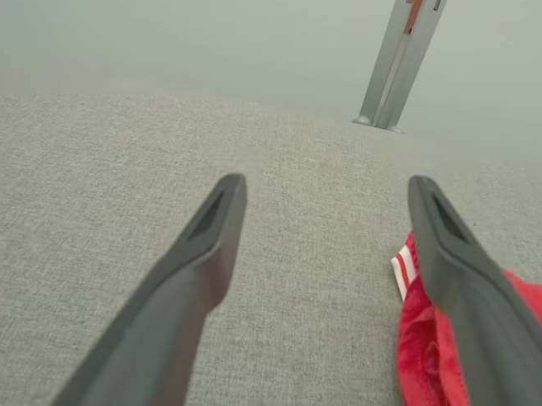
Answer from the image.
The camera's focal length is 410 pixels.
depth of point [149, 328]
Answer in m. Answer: It's 0.068 metres away.
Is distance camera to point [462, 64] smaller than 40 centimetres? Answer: No
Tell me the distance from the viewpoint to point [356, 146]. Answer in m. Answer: Looks like 0.395 metres.
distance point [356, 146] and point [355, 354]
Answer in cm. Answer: roughly 22.7 centimetres
